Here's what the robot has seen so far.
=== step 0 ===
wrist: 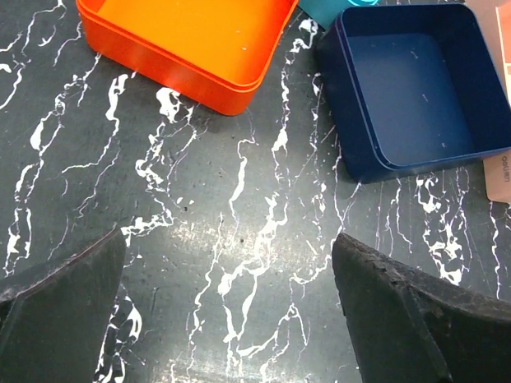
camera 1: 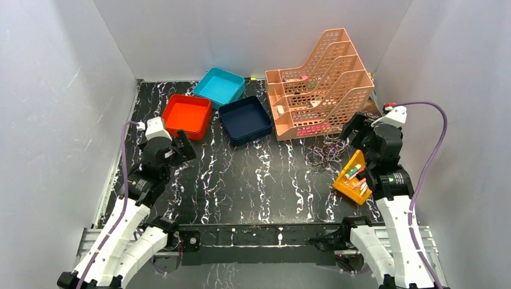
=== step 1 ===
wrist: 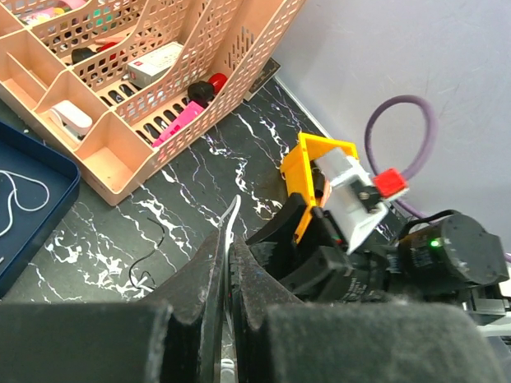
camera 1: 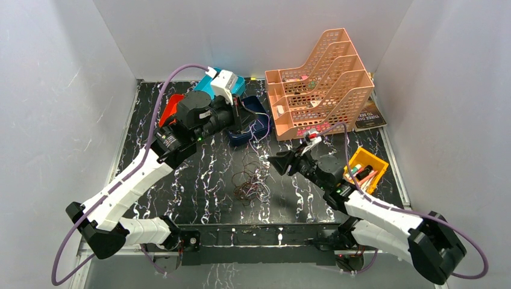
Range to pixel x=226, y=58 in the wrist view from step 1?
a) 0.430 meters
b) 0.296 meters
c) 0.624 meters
c) 0.624 meters
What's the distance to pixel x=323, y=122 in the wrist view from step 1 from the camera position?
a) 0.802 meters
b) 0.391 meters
a) 0.802 meters
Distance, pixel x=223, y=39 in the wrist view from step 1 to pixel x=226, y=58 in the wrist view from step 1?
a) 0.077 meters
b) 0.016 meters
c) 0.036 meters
c) 0.036 meters
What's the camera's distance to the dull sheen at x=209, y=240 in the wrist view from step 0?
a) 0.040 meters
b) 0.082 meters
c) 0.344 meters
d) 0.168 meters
c) 0.344 meters
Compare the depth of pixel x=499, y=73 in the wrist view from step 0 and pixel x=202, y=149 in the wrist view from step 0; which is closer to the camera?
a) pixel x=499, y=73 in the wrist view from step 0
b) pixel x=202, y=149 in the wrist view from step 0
b) pixel x=202, y=149 in the wrist view from step 0
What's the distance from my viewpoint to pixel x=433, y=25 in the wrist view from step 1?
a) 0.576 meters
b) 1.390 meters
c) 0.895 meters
a) 0.576 meters
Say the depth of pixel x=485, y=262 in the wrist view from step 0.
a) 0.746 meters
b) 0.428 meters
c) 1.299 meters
b) 0.428 meters
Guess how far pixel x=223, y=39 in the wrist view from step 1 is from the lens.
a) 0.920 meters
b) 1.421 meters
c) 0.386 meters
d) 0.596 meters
d) 0.596 meters
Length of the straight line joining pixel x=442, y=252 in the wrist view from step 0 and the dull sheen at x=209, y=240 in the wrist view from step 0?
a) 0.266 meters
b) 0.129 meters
a) 0.266 meters
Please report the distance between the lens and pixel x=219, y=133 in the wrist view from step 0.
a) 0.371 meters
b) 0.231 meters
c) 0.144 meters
a) 0.371 meters
